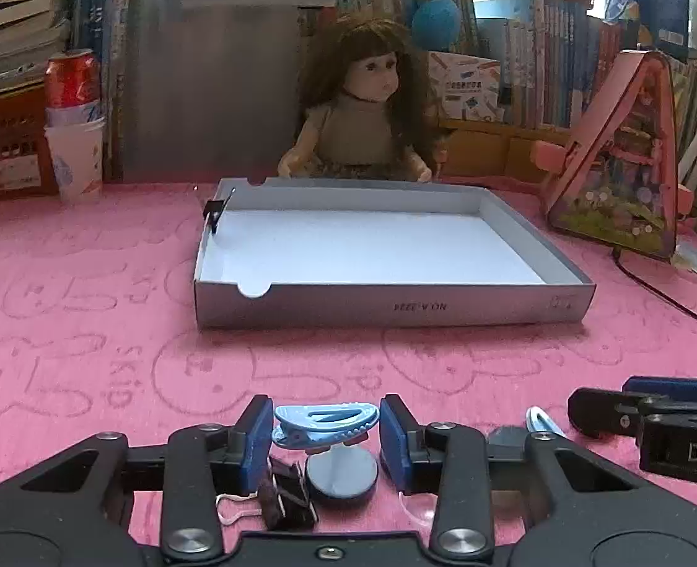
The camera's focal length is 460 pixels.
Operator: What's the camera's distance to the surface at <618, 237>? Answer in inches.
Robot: 19.8 in
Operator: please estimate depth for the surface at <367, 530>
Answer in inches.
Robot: 7.1 in
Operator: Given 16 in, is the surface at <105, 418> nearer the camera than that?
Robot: yes
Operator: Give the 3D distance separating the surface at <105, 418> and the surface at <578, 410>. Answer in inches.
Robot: 9.4 in
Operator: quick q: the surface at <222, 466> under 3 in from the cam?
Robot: no
